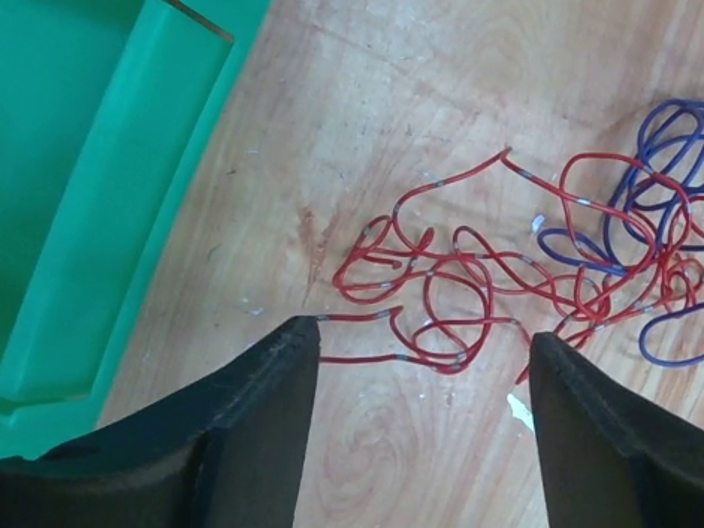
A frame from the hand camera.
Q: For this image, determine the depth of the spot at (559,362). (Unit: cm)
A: Roughly 11.3 centimetres.
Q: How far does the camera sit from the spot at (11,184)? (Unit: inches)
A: Roughly 6.9 inches.
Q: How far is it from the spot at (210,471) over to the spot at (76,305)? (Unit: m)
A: Roughly 0.081 metres.
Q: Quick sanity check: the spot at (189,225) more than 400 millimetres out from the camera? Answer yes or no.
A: No.
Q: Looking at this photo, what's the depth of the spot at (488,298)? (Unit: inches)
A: Roughly 8.1 inches.
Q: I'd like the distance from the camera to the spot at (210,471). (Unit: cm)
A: Roughly 8.1 centimetres.
